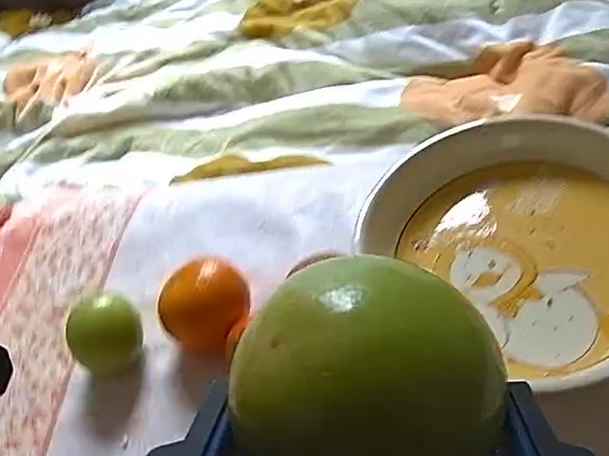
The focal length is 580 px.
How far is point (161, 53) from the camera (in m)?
0.993
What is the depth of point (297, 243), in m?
0.387
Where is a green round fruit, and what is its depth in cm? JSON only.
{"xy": [368, 380], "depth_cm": 8.9}
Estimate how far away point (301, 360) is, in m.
0.091
